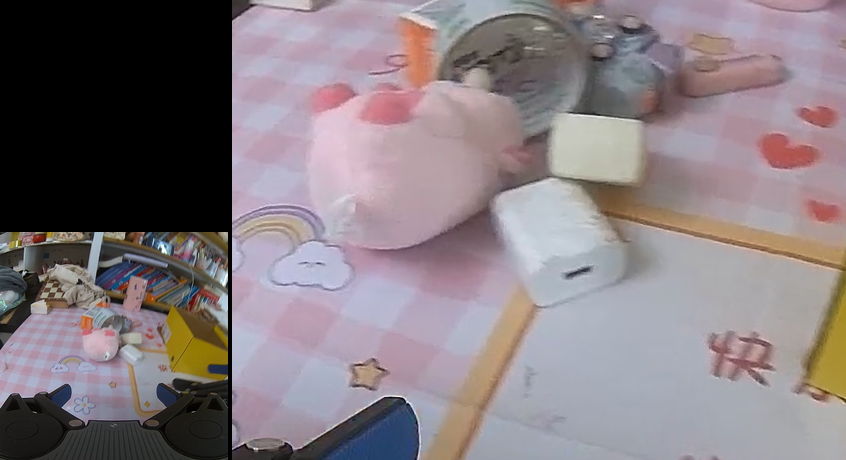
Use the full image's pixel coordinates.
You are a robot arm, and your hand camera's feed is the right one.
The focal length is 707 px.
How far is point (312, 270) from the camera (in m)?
0.317
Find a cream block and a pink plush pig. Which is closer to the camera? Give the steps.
Cream block: pixel (596, 147), depth ≈ 32.3 cm
Pink plush pig: pixel (399, 164), depth ≈ 28.0 cm
Compare the depths: 28.0 < 32.3
Closer to the camera: pink plush pig
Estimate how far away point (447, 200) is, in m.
0.305
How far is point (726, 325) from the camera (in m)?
0.307
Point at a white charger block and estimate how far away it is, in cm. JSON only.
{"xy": [560, 244], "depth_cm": 30.1}
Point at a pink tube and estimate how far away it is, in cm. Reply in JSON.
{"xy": [733, 74], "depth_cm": 44.0}
